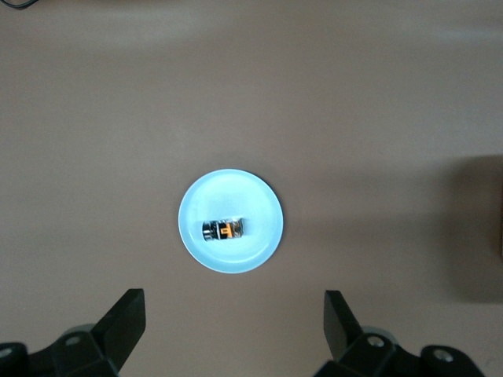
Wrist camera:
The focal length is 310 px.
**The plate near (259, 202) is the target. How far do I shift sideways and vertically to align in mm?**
Right 20 millimetres; up 11 millimetres.

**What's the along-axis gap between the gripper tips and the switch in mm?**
352 millimetres.

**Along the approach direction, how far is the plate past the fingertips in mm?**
377 millimetres.

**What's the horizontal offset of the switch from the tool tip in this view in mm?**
Left 42 millimetres.

